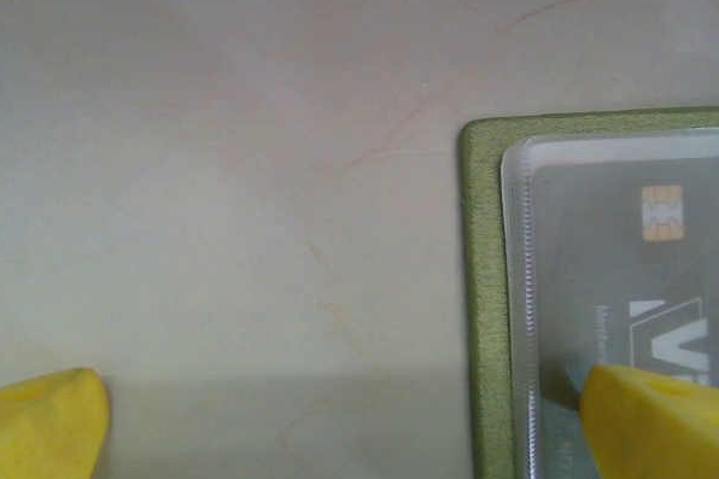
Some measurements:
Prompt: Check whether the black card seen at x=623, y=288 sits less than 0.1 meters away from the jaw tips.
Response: Yep

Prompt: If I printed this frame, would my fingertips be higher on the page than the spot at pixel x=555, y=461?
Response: Yep

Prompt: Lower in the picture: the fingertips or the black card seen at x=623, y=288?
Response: The fingertips

